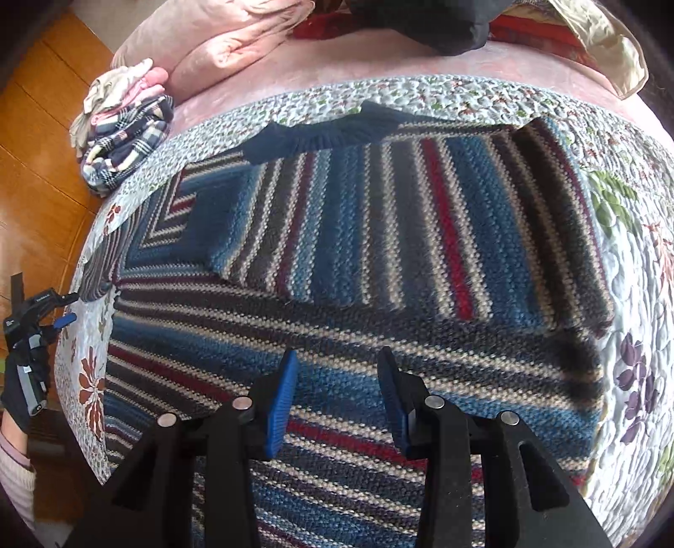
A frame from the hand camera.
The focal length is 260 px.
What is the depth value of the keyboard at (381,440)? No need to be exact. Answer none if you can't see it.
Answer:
none
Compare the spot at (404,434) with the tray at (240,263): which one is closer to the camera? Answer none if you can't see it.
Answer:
none
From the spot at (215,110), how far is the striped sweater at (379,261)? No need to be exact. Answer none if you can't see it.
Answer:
Roughly 53cm in a straight line.
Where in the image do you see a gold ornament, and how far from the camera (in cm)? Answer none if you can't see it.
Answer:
none
